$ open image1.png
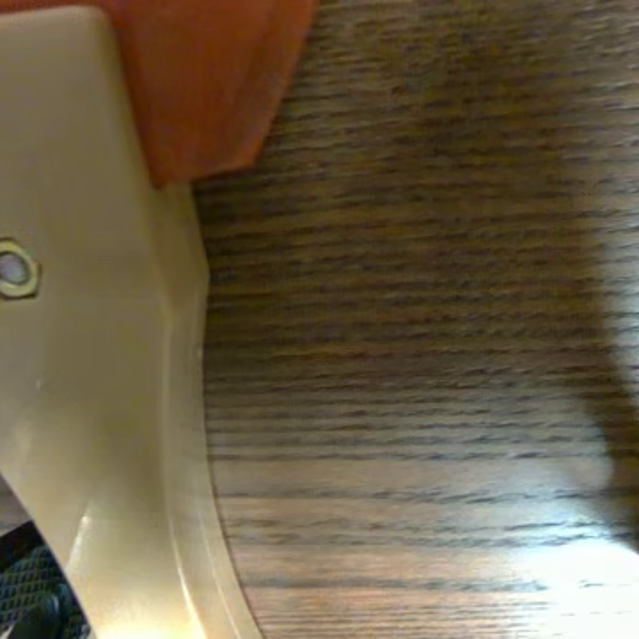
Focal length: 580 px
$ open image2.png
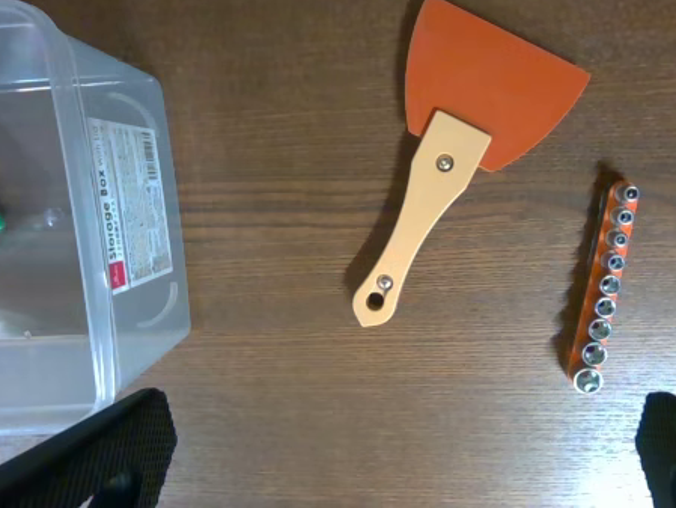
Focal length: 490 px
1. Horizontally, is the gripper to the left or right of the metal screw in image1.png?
right
